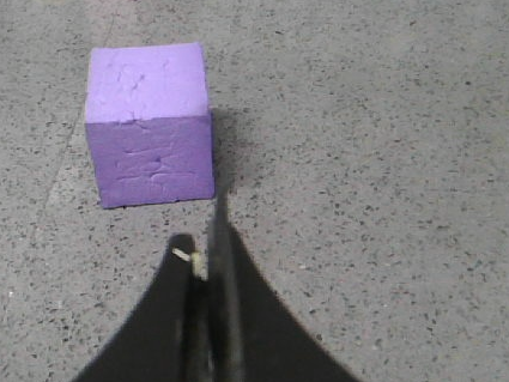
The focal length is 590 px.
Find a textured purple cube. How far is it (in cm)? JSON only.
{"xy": [146, 116], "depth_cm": 26.9}
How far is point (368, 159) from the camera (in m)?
0.320
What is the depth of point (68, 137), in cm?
34.8
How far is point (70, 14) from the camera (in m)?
0.453
